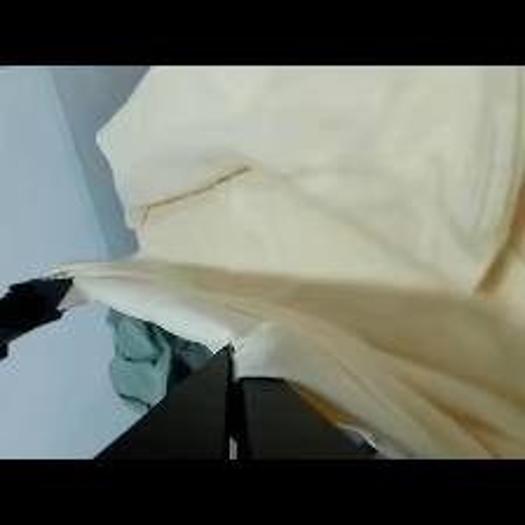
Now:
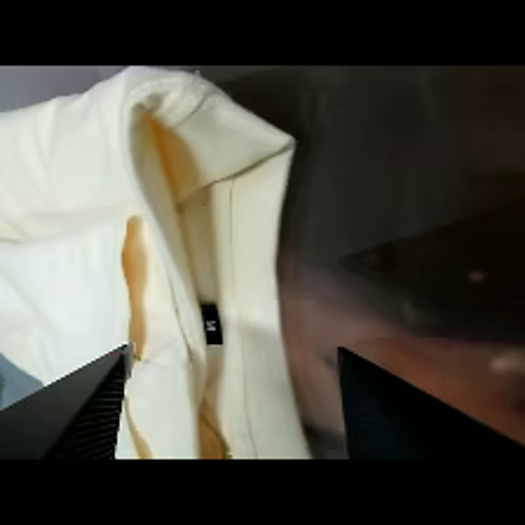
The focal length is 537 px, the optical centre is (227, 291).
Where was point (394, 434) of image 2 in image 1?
on the gripper
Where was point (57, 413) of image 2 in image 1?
on the gripper
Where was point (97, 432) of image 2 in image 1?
on the gripper
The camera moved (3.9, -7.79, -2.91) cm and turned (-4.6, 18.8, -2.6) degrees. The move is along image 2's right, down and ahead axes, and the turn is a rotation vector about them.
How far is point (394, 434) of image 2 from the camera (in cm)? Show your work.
Match in image 1: it moves with the camera, so can't triangulate
Depth by eye ≈ 13.9 cm
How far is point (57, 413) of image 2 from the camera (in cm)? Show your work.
Match in image 1: it moves with the camera, so can't triangulate
Depth by eye ≈ 14.9 cm
